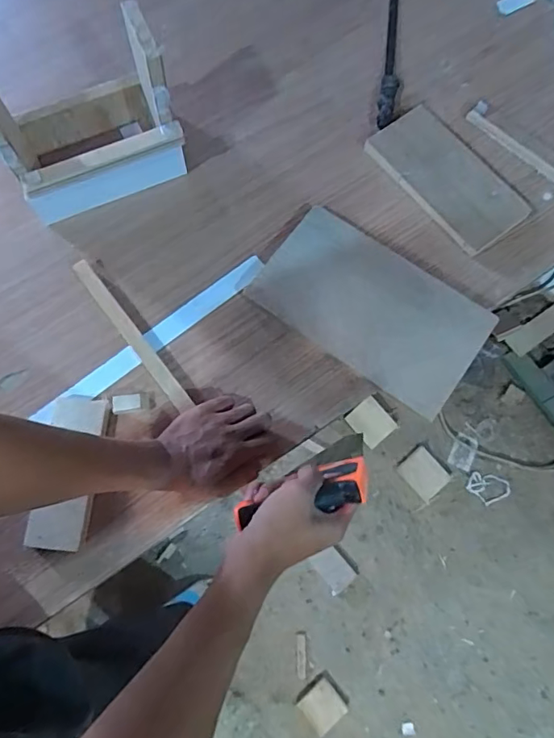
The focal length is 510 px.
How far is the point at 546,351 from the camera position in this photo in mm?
1355

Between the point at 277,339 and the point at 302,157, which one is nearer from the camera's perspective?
the point at 277,339

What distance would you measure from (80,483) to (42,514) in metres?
0.17

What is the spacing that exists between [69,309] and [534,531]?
117.5 cm

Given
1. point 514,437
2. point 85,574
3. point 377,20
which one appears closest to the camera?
point 85,574

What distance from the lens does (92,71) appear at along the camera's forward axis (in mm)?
733

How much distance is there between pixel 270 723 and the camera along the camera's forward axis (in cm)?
114.0

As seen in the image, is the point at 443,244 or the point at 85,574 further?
the point at 443,244

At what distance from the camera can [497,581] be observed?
4.040 feet

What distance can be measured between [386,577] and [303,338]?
2.804 ft

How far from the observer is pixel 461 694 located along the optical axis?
1158 millimetres

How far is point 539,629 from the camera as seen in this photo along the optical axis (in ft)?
3.92

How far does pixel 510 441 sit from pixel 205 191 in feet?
3.38

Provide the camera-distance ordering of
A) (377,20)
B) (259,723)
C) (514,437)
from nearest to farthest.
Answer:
(377,20) → (259,723) → (514,437)

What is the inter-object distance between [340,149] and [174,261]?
0.27m

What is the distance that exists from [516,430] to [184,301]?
3.390ft

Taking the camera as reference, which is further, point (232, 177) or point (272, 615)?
point (272, 615)

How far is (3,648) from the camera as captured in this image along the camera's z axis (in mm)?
427

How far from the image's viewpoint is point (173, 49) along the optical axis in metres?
0.74

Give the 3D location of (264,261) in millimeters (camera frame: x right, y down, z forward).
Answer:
(-16, -136, 648)

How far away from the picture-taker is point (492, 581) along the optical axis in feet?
4.04

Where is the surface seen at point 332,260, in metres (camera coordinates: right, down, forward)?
(0.066, -0.131, 0.625)

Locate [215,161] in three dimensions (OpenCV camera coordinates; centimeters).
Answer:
(-8.4, -28.1, 69.2)
